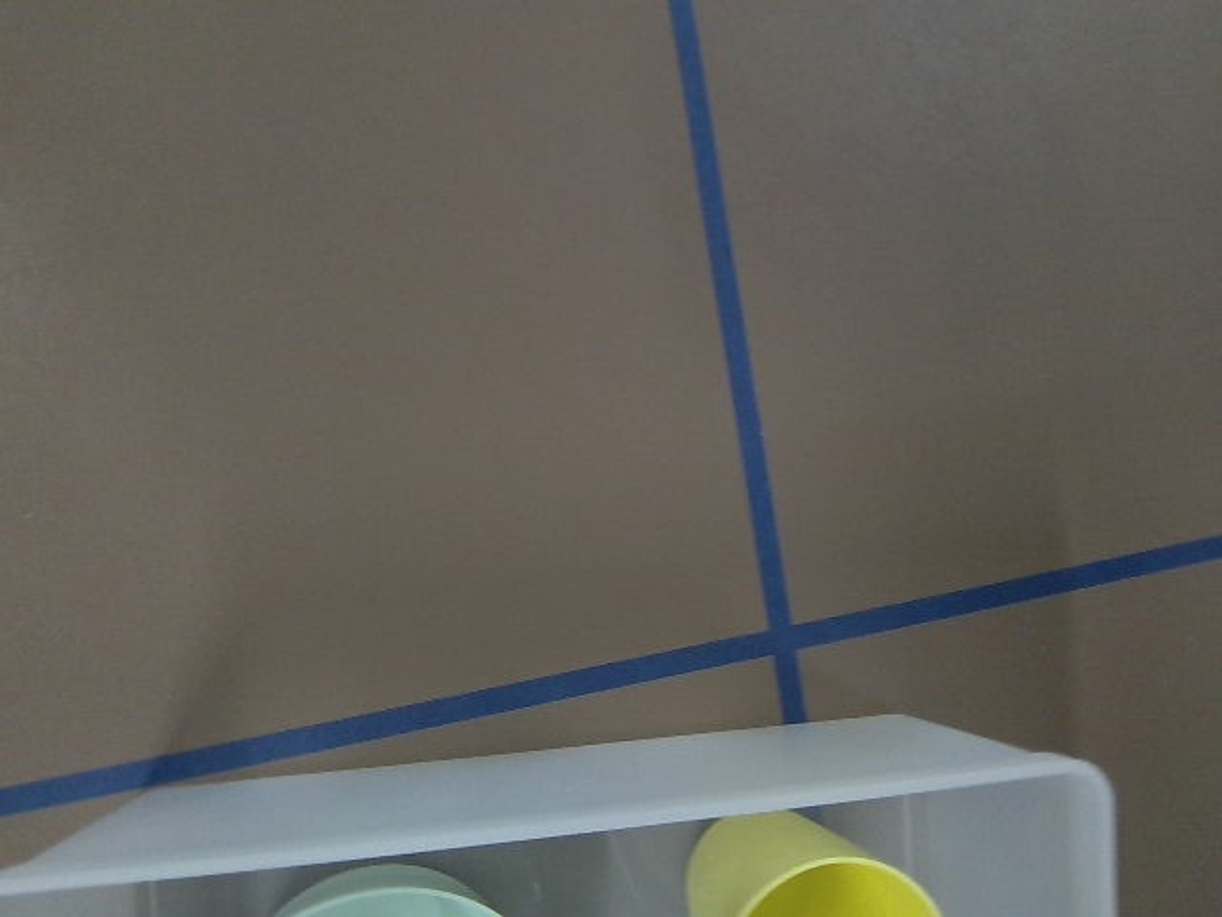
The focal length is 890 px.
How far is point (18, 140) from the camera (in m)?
0.320
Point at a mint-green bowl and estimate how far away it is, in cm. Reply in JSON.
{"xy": [392, 889], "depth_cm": 32.5}
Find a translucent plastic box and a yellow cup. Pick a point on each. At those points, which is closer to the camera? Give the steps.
Translucent plastic box: at (222, 854), depth ≈ 22.9 cm
Yellow cup: at (774, 864), depth ≈ 28.1 cm
Compare the depths: 22.9 < 28.1
Answer: translucent plastic box
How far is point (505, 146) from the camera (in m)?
0.348
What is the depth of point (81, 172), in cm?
32.3
